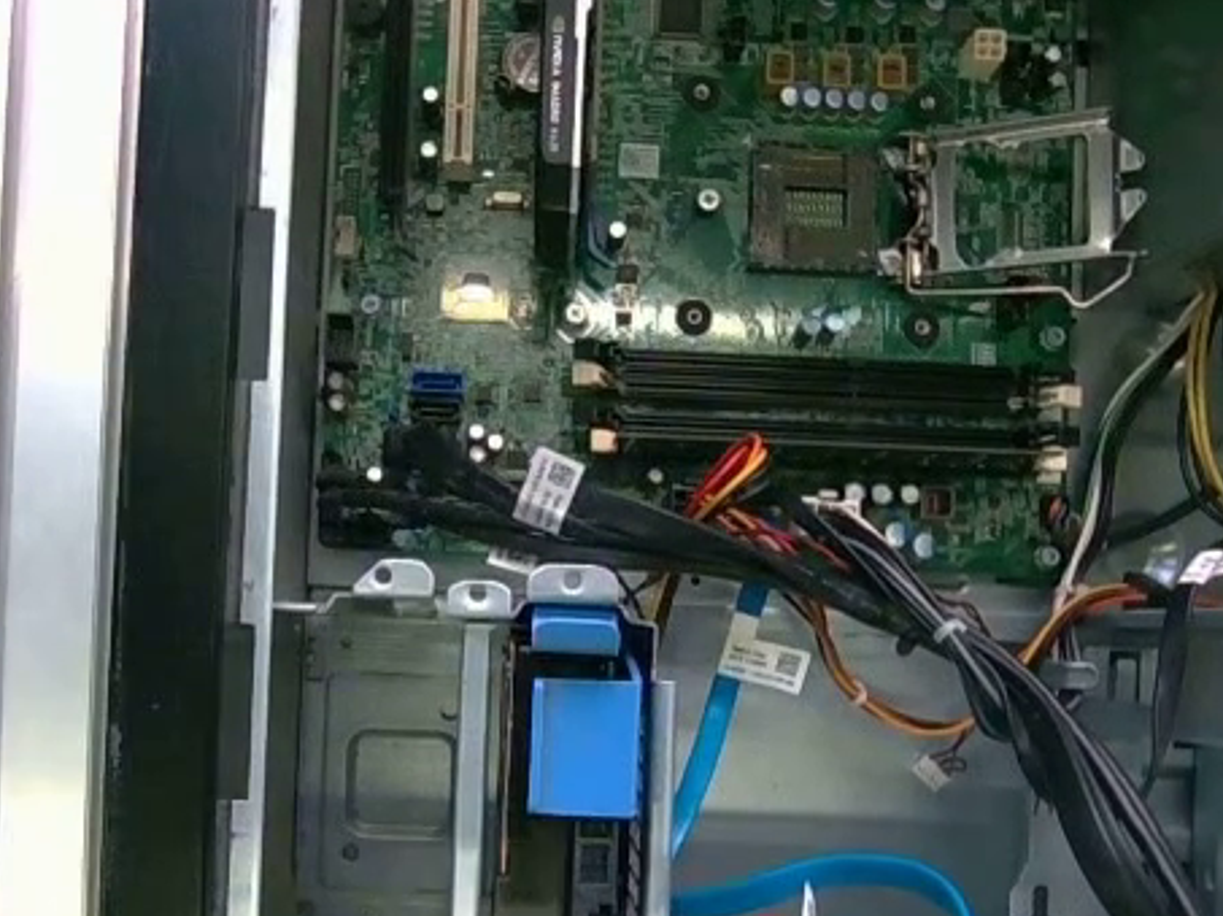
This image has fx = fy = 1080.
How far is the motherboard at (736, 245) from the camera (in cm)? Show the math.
Real size ≈ 22.2 cm
Edges: (333, 228), (1040, 259)
Size in the image = √((1040 − 333)² + (259 − 228)²) = 708 px
Depth = focal length × real size / size in the image = 1080 × 22.2 / 708 = 33.9 cm
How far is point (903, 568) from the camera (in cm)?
29.0
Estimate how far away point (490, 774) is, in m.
0.212
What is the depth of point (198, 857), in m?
0.187
